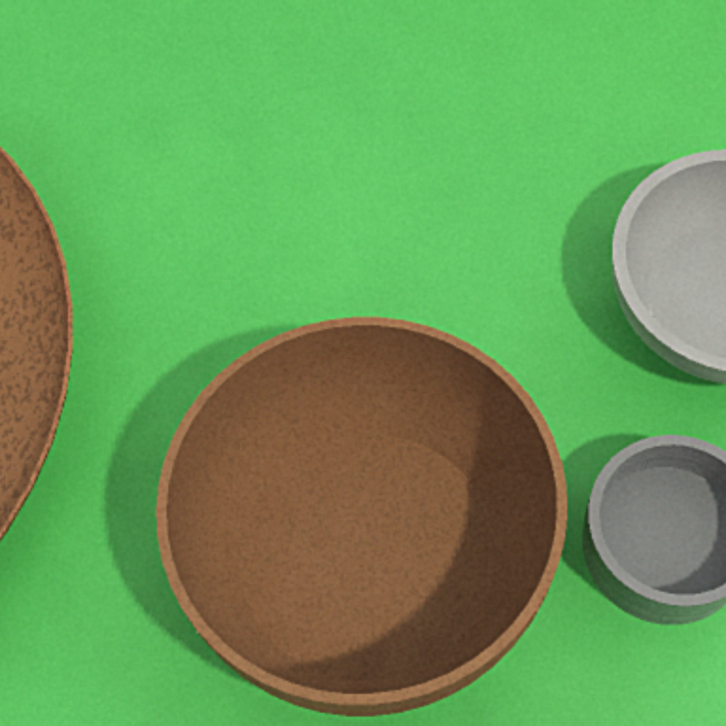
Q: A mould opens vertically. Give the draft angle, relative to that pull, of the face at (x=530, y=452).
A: approx. 7°
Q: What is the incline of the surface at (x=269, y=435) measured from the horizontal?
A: approx. 61°
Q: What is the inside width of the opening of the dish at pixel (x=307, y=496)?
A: approx. 10.6 cm
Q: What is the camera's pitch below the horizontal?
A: approx. 64°
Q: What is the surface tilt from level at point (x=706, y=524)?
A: approx. 0°
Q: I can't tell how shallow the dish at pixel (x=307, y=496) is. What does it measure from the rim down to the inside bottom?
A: approx. 4.7 cm
